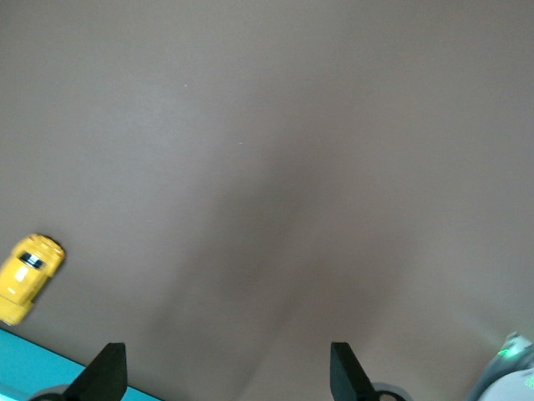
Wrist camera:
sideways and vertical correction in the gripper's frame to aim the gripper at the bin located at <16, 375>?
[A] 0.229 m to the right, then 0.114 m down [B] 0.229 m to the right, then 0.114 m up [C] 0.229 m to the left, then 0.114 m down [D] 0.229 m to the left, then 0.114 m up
[C]
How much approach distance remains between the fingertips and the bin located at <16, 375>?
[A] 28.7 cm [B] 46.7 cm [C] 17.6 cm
[C]
